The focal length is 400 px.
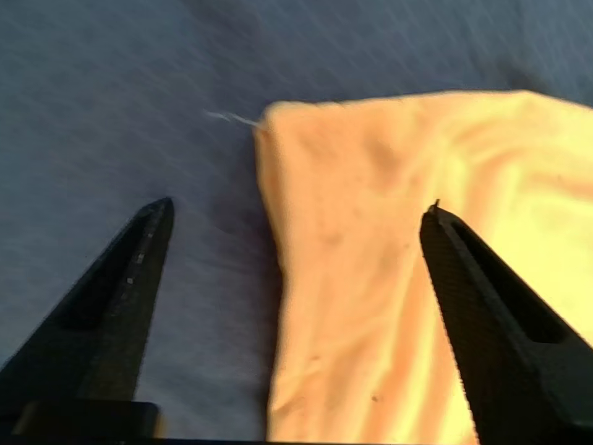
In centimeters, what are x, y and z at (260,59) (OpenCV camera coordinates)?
(-1.2, -5.0, 12.5)

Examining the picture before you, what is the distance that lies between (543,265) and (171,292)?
0.167 m

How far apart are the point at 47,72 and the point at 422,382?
0.180 m

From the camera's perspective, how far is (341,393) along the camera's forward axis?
0.167m

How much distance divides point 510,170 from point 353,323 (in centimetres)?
8.7

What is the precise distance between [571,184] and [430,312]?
0.269 ft

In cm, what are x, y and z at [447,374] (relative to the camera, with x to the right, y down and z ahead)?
(6.6, 6.6, 18.1)

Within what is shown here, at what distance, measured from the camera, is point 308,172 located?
0.449 feet

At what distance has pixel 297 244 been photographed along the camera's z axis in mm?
142

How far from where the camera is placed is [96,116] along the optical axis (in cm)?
11.1

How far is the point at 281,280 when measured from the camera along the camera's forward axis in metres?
0.153

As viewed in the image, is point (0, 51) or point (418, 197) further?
point (418, 197)

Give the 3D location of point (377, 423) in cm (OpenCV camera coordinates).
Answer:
(3.5, 8.7, 17.7)

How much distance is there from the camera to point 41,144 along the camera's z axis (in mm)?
106

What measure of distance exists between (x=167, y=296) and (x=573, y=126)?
170 millimetres

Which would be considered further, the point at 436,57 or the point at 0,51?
the point at 436,57

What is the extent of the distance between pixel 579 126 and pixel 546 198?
0.100 ft

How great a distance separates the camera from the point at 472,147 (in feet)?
0.518

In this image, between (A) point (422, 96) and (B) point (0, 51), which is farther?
(A) point (422, 96)

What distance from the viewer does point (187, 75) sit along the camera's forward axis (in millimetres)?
118

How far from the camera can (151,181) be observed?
4.84 inches
